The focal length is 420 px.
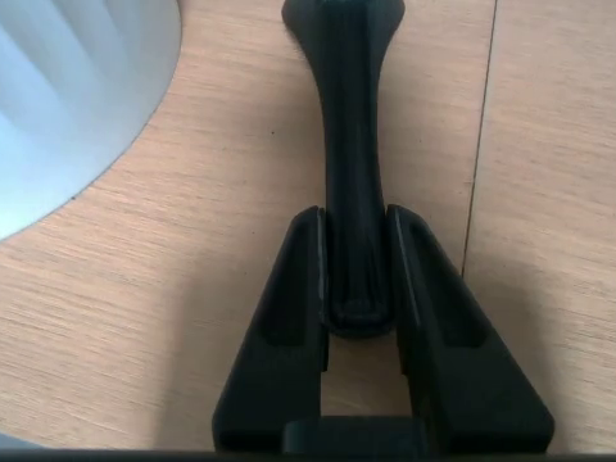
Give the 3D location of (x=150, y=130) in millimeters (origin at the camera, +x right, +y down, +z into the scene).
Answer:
(-59, -38, 161)

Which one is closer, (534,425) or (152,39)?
(534,425)

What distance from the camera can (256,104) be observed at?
0.16 m

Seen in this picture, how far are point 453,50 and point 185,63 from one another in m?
0.11

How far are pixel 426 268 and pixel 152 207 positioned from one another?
100 mm

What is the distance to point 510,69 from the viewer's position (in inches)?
5.97

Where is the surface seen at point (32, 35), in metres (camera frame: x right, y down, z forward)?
(-0.085, -0.061, 0.133)

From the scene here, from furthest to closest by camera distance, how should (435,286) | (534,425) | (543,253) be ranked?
(543,253) > (435,286) > (534,425)

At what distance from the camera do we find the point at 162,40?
0.17 m

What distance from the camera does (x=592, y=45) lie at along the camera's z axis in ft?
0.49

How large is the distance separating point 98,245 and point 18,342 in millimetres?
39

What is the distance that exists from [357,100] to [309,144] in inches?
0.91

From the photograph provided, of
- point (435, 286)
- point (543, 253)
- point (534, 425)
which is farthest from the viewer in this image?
point (543, 253)

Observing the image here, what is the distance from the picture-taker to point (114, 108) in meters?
0.16

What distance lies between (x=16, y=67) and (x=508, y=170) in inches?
6.40

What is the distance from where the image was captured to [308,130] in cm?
15.3

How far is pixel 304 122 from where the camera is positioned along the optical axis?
0.505ft

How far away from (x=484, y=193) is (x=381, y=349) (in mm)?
64

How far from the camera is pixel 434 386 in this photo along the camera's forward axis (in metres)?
0.07

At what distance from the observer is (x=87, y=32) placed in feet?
0.48

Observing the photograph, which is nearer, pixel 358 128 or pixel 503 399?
pixel 503 399

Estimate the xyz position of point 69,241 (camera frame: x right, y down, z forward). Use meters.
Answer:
(-0.083, 0.004, 0.150)

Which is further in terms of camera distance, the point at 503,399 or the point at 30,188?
the point at 30,188
